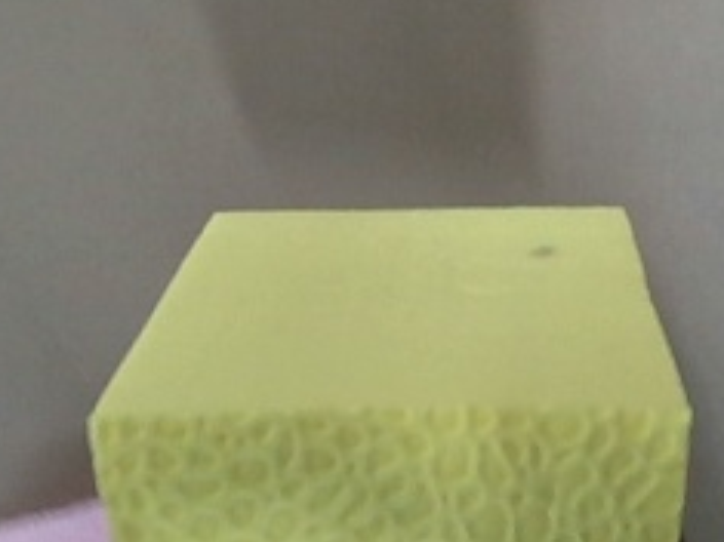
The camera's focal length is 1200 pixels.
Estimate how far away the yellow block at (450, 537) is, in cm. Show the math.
Actual size ≈ 5.8 cm
Endpoints: (115, 537), (676, 537)
Size in the image = 676 - 115 = 561 px
Depth = focal length · actual size / size in the image = 1200 · 5.8 / 561 = 12.4 cm
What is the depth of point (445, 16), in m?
0.257
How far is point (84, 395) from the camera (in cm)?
30.2
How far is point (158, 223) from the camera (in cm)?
28.3
